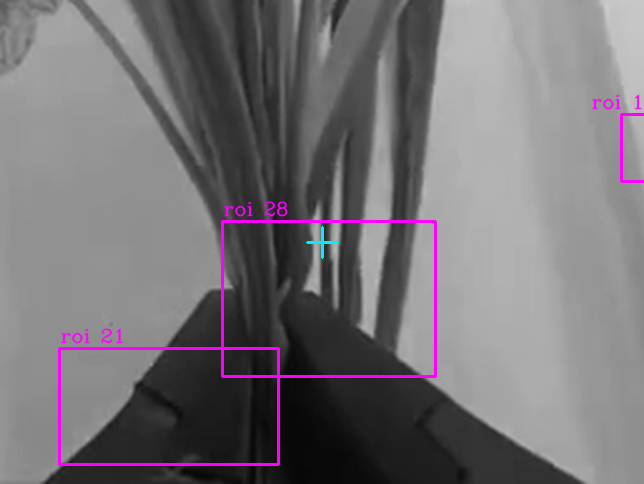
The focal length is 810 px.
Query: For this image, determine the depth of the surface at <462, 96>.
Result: The depth is 6.7 in.
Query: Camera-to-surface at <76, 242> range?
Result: It's roughly 5.9 in from the lens.
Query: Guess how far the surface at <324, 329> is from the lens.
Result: 3.6 in or so.
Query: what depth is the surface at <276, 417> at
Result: Estimated at 3.7 in.
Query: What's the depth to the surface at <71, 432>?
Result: Maybe 5.8 in.
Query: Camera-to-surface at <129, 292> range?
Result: 6.0 in from the camera.
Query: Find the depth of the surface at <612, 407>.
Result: Somewhere near 6.7 in.
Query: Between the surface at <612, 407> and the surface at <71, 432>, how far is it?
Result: Best guess: 4.1 in.
